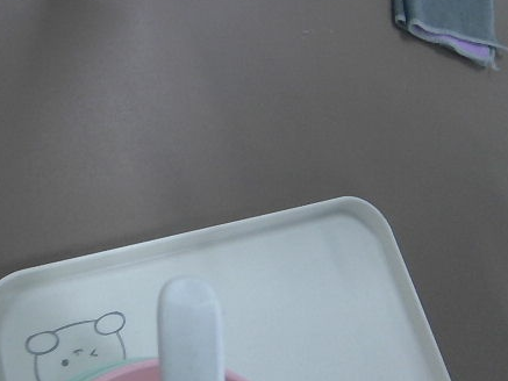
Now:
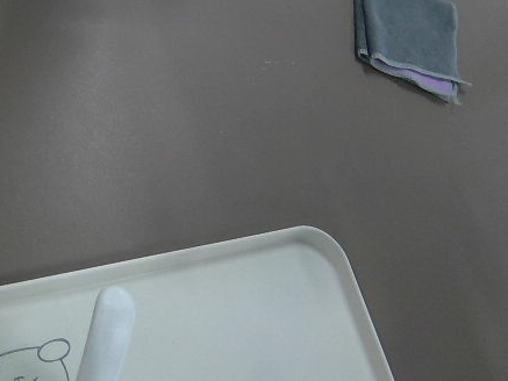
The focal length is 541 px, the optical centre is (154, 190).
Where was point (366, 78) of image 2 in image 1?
[404, 45]
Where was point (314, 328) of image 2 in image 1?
[359, 297]
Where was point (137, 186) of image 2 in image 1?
[183, 160]
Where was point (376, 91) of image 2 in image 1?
[414, 58]
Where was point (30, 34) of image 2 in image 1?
[71, 8]
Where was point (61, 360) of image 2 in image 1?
[116, 333]
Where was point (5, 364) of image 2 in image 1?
[64, 337]
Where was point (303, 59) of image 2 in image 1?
[342, 27]
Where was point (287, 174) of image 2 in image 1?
[329, 145]
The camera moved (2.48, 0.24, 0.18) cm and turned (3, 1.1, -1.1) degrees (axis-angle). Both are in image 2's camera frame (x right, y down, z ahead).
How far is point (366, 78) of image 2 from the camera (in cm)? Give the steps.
Match in image 1: (404, 45)
Lens distortion: small
Corrected for the turn = (404, 45) rotated by (-3, -1.1, 1.1) degrees = (391, 81)
Parallax in x = 391 - 366 = 25 px
Pixels from centre = 391 - 154 = 237 px
Depth = (focal length × move right - pixels from centre × move ahead) / parallax = (541 × 2.48 - 237 × 0.18) / 25 = (1341.68 - 42.66) / 25 = 1299.02 / 25 = 52.0 cm
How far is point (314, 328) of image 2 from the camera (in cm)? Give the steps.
Match in image 1: (359, 297)
Lens distortion: small
Corrected for the turn = (359, 297) rotated by (-3, -1.1, 1.1) degrees = (347, 330)
Parallax in x = 347 - 314 = 33 px
Pixels from centre = 347 - 154 = 193 px
Depth = (focal length × move right - pixels from centre × move ahead) / parallax = (541 × 2.48 - 193 × 0.18) / 33 = (1341.68 - 34.74) / 33 = 1306.94 / 33 = 39.6 cm
